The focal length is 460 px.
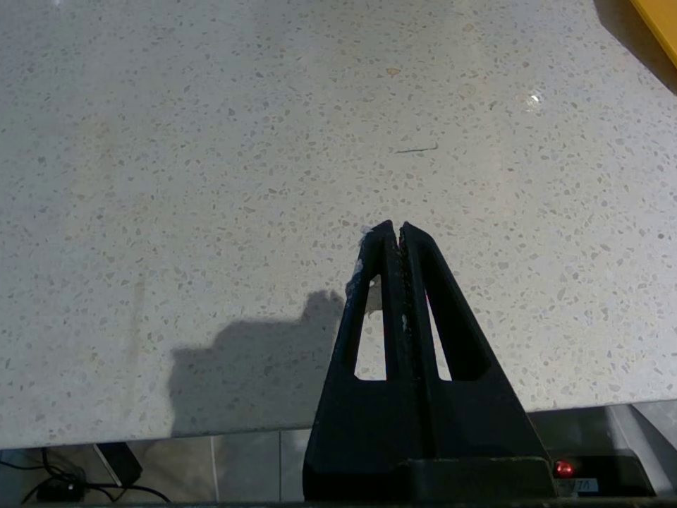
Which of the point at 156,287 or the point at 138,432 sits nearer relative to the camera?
the point at 138,432

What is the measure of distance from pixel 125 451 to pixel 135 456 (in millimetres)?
22

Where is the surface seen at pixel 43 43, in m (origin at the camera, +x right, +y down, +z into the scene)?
(-0.190, -0.136, 0.304)

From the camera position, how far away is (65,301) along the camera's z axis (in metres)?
0.244

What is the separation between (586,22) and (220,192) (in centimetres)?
26.5

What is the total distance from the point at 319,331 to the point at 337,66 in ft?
0.552

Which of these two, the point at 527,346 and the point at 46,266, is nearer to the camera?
the point at 527,346

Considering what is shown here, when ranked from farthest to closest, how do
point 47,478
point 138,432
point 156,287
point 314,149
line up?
point 47,478 > point 314,149 > point 156,287 > point 138,432

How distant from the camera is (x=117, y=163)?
0.272 meters

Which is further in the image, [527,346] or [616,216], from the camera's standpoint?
[616,216]

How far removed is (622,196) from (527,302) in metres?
0.089

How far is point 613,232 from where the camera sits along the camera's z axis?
25.1 centimetres

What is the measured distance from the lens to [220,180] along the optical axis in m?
0.267

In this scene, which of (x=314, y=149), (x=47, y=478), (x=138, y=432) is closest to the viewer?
(x=138, y=432)

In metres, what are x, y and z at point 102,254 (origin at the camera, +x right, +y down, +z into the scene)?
(-0.127, 0.000, 0.253)

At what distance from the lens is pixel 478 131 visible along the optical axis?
10.83 inches

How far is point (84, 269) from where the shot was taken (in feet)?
0.820

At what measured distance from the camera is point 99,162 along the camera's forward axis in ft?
0.894

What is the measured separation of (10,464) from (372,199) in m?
1.098

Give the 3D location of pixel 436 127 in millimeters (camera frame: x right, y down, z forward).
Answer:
(60, -77, 277)

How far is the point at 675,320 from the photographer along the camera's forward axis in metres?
0.234

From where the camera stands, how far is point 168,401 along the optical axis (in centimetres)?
22.6

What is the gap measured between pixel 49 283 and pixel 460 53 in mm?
277
